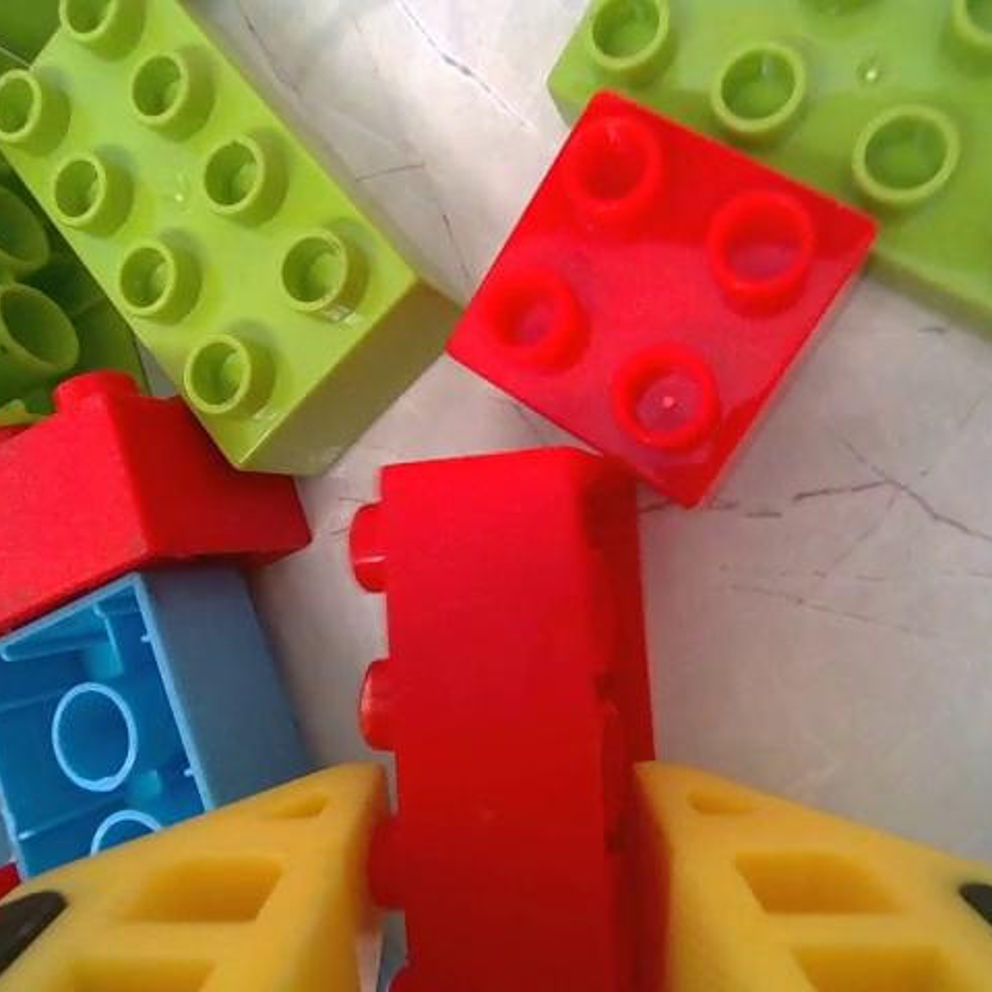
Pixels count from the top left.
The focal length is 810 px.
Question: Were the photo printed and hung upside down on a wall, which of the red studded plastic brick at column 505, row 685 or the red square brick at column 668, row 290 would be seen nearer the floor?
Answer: The red square brick.

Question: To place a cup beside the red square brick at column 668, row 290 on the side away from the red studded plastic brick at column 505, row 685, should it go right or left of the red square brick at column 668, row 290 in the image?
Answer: Right.

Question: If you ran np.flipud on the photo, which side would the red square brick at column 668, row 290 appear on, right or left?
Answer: Right.

